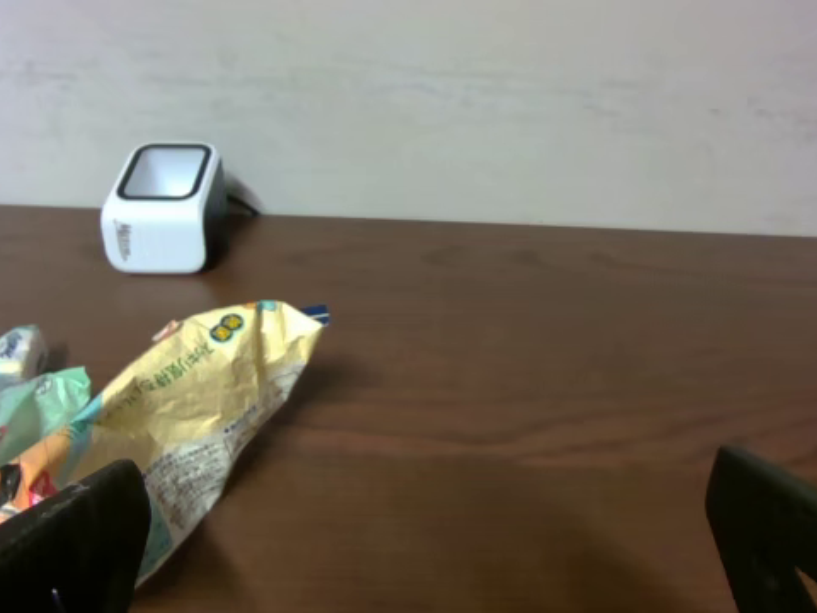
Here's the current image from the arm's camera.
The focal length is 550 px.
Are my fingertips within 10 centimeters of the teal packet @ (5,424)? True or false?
false
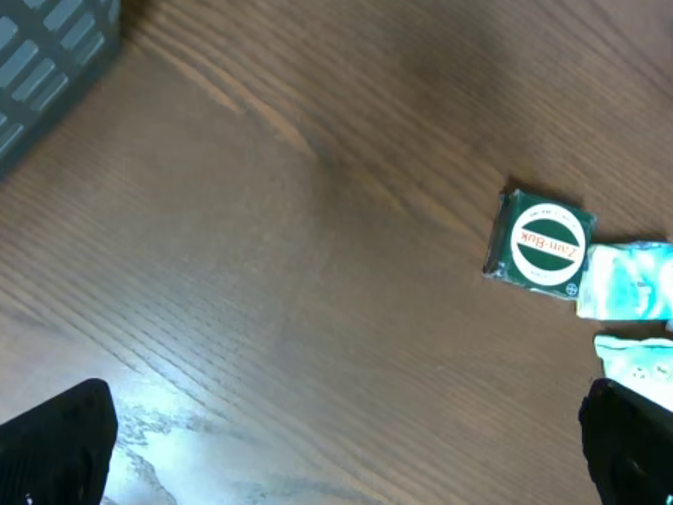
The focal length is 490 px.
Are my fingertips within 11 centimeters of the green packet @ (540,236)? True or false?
false
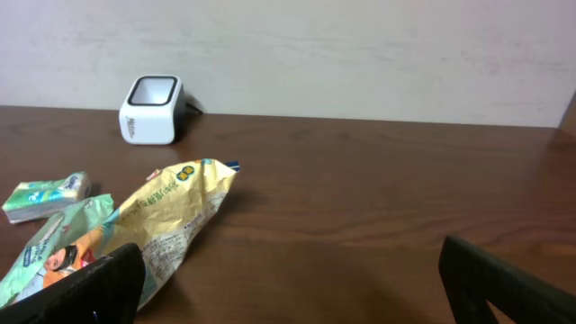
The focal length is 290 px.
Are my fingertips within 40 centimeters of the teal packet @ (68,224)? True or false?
true
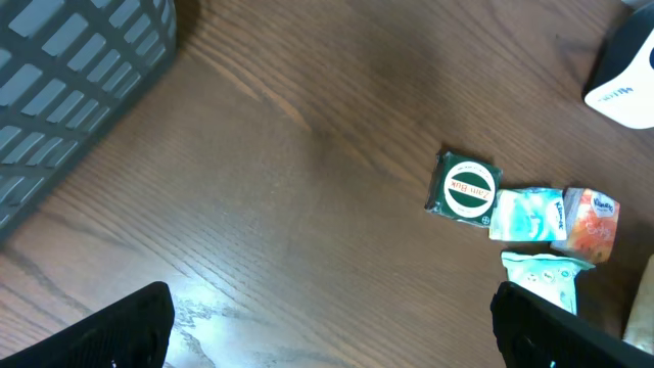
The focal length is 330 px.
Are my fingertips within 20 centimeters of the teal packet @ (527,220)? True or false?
false
